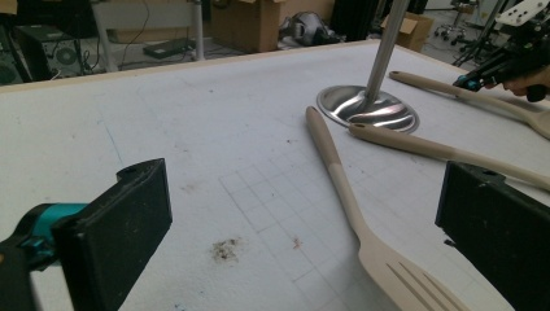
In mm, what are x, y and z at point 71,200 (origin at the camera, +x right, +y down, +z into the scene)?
(-167, 37, 229)

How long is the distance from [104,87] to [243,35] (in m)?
2.138

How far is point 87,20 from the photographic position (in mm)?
2105

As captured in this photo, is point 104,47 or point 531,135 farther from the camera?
point 104,47

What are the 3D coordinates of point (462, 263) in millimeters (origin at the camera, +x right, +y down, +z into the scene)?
(147, 85, 220)

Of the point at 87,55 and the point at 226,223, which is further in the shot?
the point at 87,55

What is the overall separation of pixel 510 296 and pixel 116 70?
2089 millimetres

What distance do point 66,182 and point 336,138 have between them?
0.279 meters

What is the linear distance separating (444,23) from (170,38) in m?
3.150

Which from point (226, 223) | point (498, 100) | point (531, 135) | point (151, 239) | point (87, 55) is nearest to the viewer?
point (151, 239)

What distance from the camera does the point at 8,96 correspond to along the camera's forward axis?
34.2 cm

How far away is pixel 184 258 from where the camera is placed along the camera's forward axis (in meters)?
0.200

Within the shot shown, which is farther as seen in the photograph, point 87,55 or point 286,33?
point 286,33

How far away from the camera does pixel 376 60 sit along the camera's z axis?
0.371m

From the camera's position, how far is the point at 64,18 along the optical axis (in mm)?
2099

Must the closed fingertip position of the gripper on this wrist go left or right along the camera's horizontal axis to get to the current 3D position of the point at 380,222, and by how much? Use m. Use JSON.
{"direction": "right", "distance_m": 0.082}

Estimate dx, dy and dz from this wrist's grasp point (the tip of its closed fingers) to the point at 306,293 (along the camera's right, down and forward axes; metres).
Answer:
(0.012, 0.086, 0.076)

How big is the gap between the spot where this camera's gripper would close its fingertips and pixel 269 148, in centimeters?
20.0

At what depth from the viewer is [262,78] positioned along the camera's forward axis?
461mm

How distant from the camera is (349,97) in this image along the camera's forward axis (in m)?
0.425

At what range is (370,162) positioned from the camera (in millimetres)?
312

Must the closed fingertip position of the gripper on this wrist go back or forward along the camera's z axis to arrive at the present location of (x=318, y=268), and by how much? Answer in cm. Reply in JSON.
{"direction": "forward", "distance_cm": 9.1}

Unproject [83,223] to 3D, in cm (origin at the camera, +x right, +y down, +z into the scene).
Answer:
(-3.7, 1.3, 5.4)

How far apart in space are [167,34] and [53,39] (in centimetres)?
111.3

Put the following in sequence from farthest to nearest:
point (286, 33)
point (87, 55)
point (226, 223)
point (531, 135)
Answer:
point (286, 33), point (87, 55), point (531, 135), point (226, 223)

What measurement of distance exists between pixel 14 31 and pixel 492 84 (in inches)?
74.42

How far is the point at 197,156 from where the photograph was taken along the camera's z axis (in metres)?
0.291
